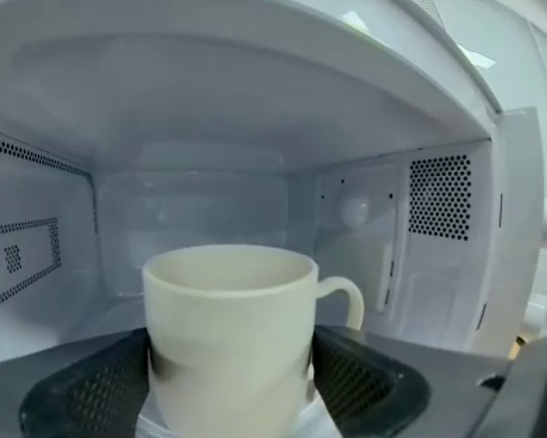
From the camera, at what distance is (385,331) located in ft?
0.591

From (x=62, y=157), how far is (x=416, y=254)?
0.352m

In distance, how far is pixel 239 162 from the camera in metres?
0.271

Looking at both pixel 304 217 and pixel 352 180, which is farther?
pixel 304 217

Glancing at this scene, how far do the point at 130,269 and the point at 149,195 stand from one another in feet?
0.374

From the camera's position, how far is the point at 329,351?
7.5 centimetres

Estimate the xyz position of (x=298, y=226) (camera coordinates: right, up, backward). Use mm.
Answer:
(37, -10, -315)

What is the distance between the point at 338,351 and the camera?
7.1cm

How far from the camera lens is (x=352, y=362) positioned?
2.52 inches

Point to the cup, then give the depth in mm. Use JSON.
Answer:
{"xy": [231, 338], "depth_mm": 60}

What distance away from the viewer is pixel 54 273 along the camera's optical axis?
151 mm

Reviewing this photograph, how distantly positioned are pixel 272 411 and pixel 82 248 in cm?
28.0

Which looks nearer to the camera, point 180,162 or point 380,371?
point 380,371

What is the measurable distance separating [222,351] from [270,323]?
0.060ft

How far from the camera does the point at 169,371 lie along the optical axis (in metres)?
0.064

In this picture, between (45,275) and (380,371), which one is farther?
(45,275)

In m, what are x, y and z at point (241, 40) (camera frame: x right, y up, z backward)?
(-0.007, 0.051, -0.050)

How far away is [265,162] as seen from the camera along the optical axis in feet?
0.902
